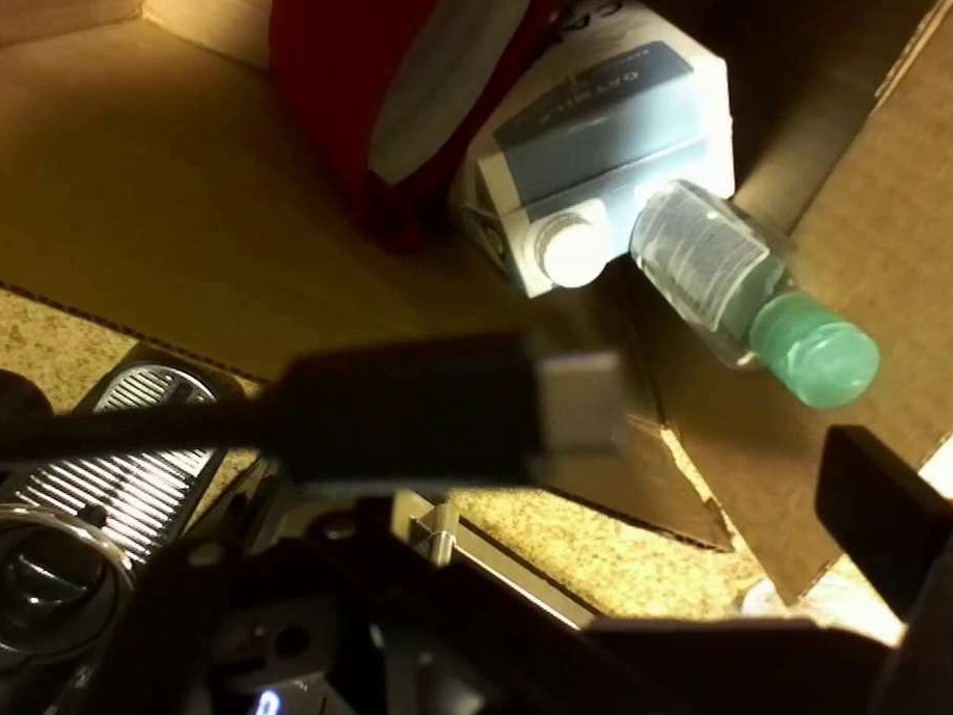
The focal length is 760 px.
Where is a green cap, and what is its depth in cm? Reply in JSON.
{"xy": [816, 351], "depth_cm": 19.3}
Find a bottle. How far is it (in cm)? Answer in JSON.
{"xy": [701, 250], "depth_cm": 24.2}
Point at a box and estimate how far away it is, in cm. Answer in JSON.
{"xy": [55, 143], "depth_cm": 26.4}
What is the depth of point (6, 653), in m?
0.439
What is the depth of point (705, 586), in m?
0.667
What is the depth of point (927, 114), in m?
0.205
